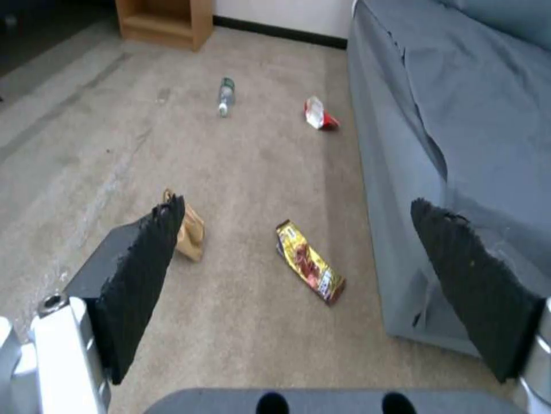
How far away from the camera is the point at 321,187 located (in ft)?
2.999

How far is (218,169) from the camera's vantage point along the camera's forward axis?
90.3cm

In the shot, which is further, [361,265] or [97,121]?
[97,121]

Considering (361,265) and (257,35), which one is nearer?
(361,265)

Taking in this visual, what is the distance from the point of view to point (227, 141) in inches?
39.72

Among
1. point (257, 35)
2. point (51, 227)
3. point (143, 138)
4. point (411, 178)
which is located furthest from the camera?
point (257, 35)

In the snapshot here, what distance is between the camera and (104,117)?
100.8cm

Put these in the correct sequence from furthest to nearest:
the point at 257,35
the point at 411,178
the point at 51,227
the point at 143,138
the point at 257,35 → the point at 143,138 → the point at 51,227 → the point at 411,178

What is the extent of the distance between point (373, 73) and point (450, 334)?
2.063 ft

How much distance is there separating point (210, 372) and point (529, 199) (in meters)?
0.566

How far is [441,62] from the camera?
714 millimetres

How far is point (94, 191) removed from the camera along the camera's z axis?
0.779 m

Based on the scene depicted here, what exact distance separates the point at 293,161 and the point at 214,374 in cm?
60.7

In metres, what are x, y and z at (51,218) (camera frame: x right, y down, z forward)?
(-0.576, 0.018, 0.704)

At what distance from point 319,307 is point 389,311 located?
15.2 cm

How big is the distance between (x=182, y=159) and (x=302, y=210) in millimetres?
413

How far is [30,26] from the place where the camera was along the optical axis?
4.639ft

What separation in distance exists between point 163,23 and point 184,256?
1208 millimetres

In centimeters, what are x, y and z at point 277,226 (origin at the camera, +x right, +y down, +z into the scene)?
(0.1, 3.6, 75.8)

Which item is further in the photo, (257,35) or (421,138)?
(257,35)

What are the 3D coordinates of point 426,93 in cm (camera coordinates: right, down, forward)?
(32.1, -18.7, 59.8)

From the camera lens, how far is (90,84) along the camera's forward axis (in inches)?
45.01

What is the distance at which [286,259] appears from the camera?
707 millimetres
